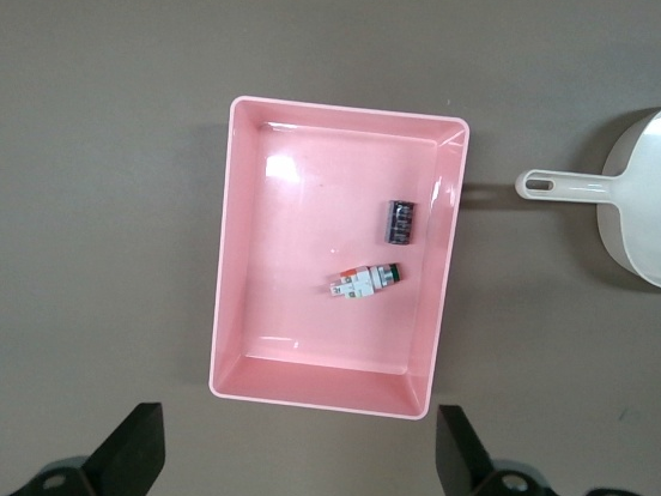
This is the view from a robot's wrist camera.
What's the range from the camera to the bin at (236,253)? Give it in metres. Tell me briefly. Around 0.537 m.
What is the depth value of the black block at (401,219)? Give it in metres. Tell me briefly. That's 0.553 m.
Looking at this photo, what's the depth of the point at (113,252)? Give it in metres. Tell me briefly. Roughly 0.590 m from the viewpoint.
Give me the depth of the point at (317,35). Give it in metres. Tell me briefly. Close to 0.557 m.
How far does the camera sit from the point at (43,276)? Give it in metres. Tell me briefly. It's roughly 0.595 m from the lens.
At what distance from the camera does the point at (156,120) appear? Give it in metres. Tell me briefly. About 0.571 m.
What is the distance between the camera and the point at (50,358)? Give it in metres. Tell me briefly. It's about 0.607 m away.
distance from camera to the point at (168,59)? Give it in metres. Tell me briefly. It's 0.563 m away.
